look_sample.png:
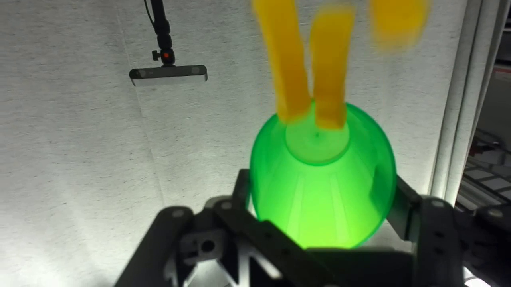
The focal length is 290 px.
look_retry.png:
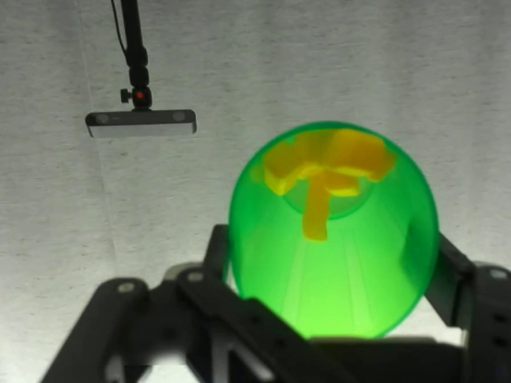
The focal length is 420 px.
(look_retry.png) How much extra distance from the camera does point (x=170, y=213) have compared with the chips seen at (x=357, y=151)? My estimate is 80.9 centimeters.
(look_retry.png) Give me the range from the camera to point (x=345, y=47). Its depth is about 97.8 centimeters.
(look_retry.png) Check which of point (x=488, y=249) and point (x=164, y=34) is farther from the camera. It's point (x=488, y=249).
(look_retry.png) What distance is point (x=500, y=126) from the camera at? Maybe 103.2 centimeters.
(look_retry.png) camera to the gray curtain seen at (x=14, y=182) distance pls The camera is 90.1 centimeters from the gray curtain seen at (x=14, y=182).
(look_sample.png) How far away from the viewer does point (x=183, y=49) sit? I'd say 92.4 centimeters.
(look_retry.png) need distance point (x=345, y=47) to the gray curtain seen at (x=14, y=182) The distance is about 80.6 centimeters.
